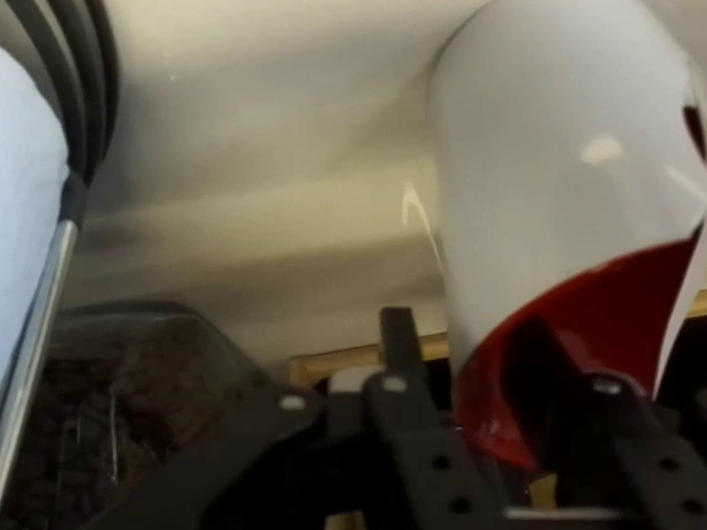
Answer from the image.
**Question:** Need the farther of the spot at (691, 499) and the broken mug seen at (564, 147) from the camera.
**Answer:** The broken mug seen at (564, 147).

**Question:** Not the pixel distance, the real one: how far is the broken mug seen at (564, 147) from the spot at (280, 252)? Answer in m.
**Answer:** Roughly 0.139 meters.

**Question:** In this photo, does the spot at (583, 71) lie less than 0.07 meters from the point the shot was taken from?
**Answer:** no

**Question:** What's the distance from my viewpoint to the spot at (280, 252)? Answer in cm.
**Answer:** Looks like 26.8 centimeters.

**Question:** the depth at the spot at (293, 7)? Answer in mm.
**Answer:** Its depth is about 197 millimeters.

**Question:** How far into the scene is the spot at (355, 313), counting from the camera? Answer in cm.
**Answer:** It's 29.7 centimeters away.

